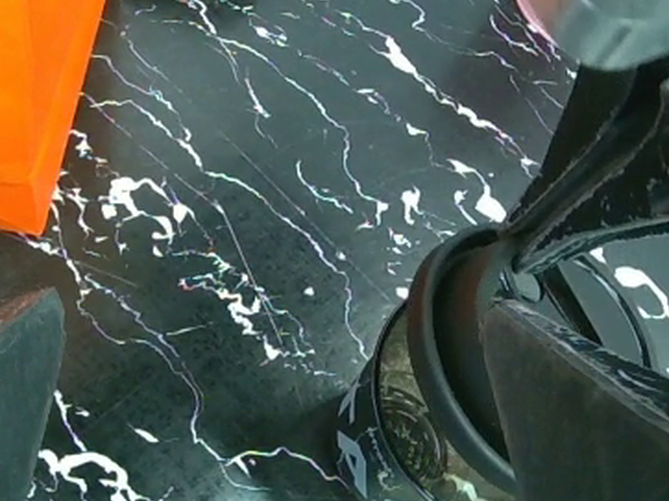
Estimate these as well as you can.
For the point at (664, 409) and the point at (376, 128), which is farther from the camera? Answer in JSON. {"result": "point at (376, 128)"}
Which is closer: the point at (353, 165), the point at (272, 359)? Answer in JSON. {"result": "point at (272, 359)"}
The point at (344, 283) is how far from the point at (664, 409) in inches? Answer in JSON. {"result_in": 11}
depth from camera for the point at (237, 19)
(in inches) Answer in JSON. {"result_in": 16}
What is the distance between the camera and the point at (344, 283) in inches? Answer in JSON. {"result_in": 14}
